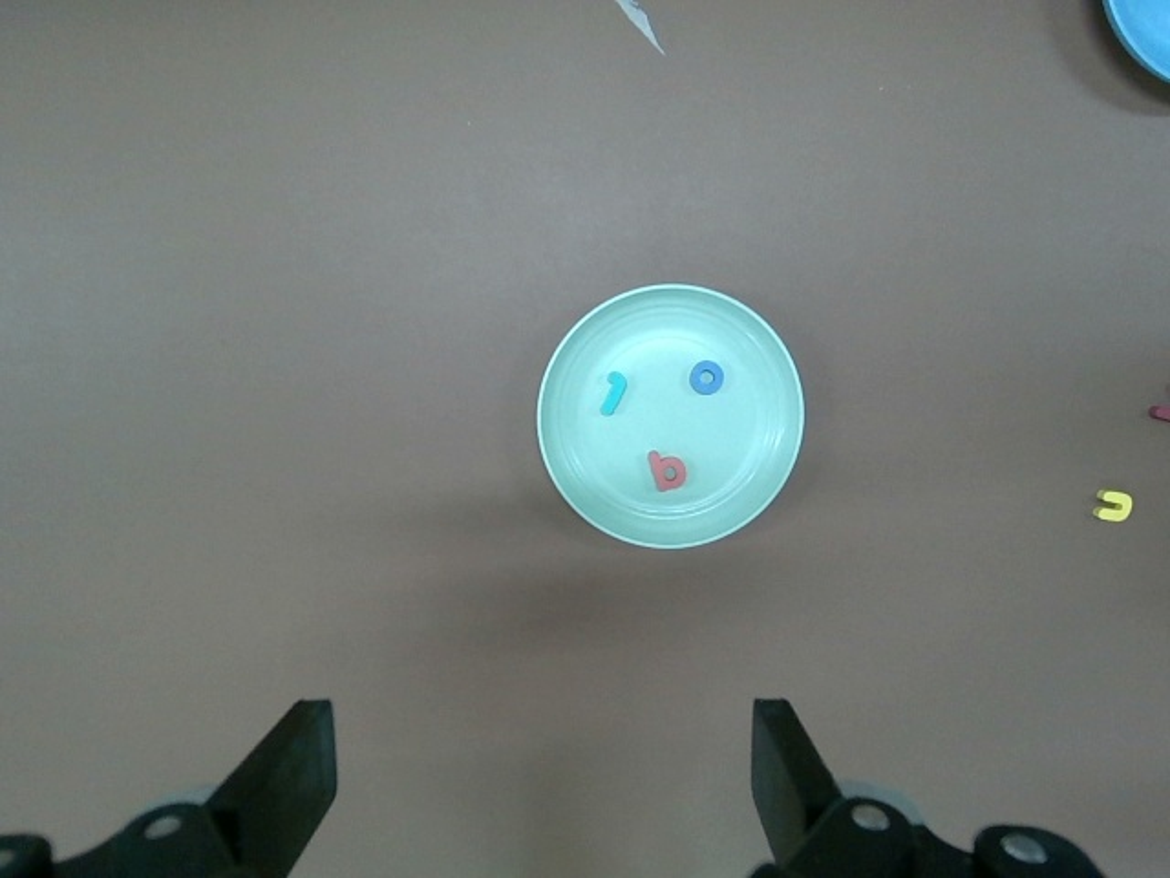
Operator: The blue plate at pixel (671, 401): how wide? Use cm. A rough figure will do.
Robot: 20 cm
